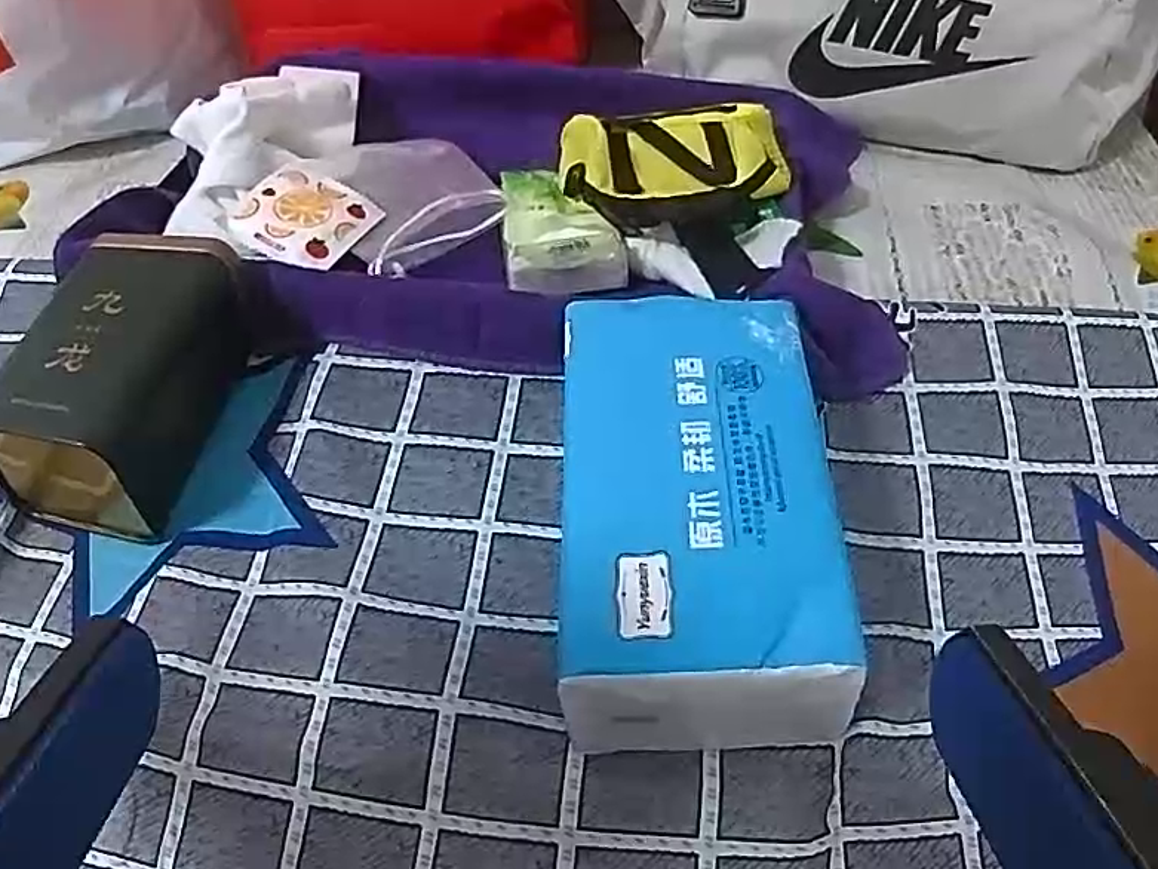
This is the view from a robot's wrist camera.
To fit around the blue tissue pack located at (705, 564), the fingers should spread 83 mm.
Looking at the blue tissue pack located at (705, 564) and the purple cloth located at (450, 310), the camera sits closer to the blue tissue pack.
